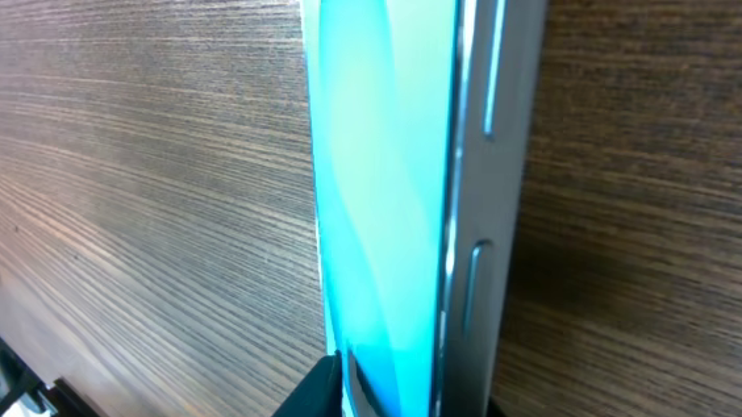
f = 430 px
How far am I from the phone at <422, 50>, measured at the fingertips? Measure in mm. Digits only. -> 68
